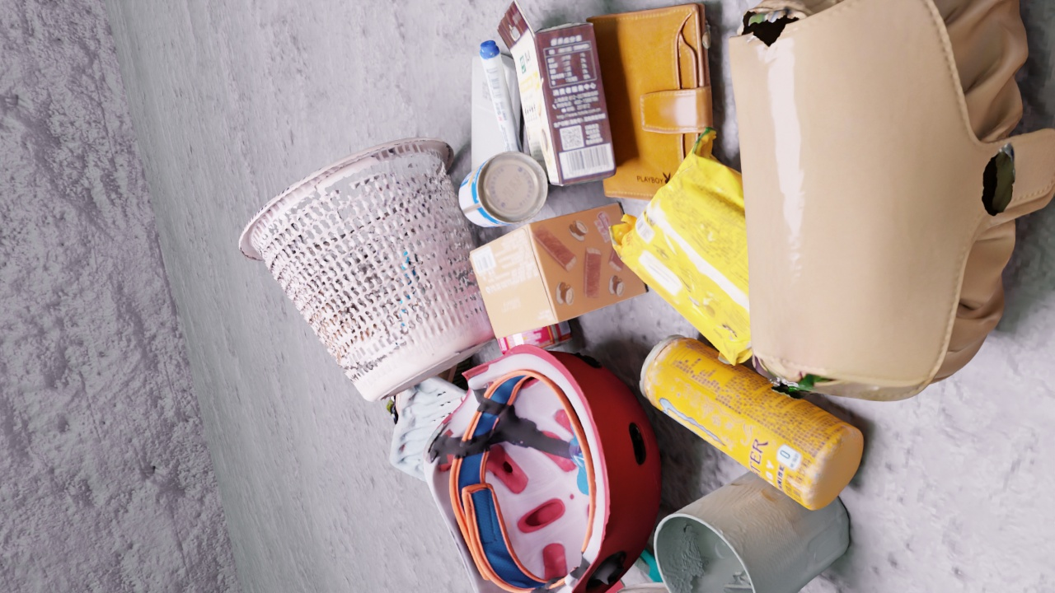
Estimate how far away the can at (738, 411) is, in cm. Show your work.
Opposite edges: (652, 348), (851, 480)
Physical span parallel to the image plane ≈ 16.1 cm
Span in the image = √((851 - 652)² + (480 - 348)²) = 239 px
Focal length ≈ 760 px
Distance = focal length × physical span / span in the image = 760 × 16.1 / 239 = 51.2 cm
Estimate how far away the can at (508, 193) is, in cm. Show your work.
Opposite edges: (459, 189), (548, 189)
Physical span parallel to the image plane ≈ 7.2 cm
Span in the image = 548 - 459 = 89 px
Distance = focal length × physical span / span in the image = 760 × 7.2 / 89 = 61.5 cm
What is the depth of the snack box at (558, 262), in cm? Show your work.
Opposite edges: (469, 260), (623, 215)
Physical span parallel to the image plane ≈ 12.9 cm
Span in the image = √((623 - 469)² + (260 - 215)²) = 160 px
Distance = focal length × physical span / span in the image = 760 × 12.9 / 160 = 61.3 cm
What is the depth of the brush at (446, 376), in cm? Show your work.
Opposite edges: (390, 413), (463, 358)
Physical span parallel to the image plane ≈ 10.6 cm
Span in the image = √((463 - 390)² + (413 - 358)²) = 91 px
Distance = focal length × physical span / span in the image = 760 × 10.6 / 91 = 88.5 cm
